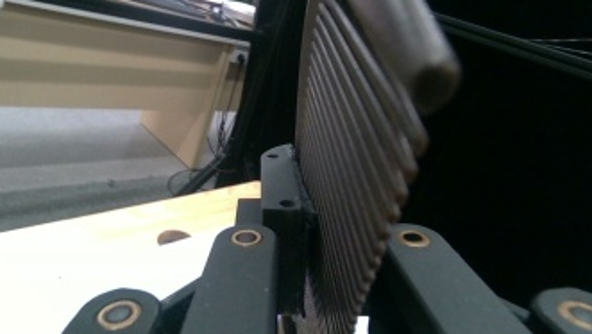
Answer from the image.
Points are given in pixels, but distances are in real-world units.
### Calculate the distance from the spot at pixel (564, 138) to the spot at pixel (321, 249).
Estimated: 44.5 in.

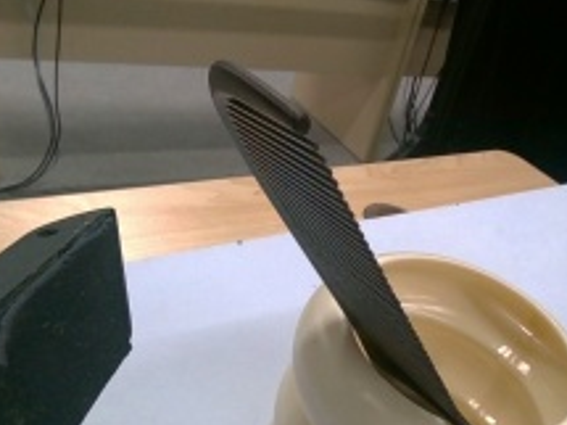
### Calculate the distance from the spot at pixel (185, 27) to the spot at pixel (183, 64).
Estimated: 3.9 in.

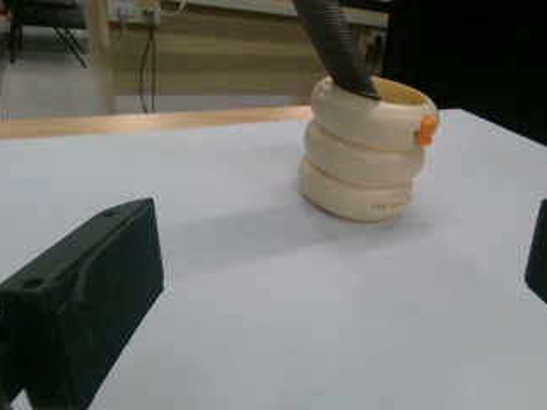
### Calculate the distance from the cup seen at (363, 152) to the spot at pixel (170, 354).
Estimated: 7.2 in.

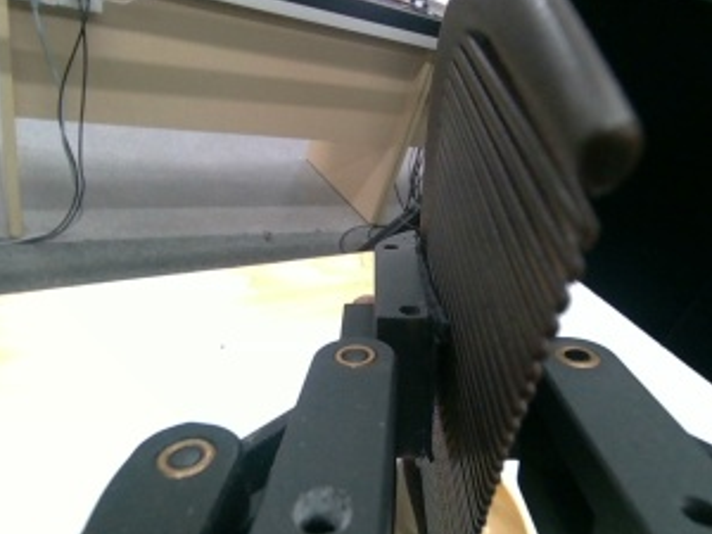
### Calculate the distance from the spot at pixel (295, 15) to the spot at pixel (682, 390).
Estimated: 48.3 in.

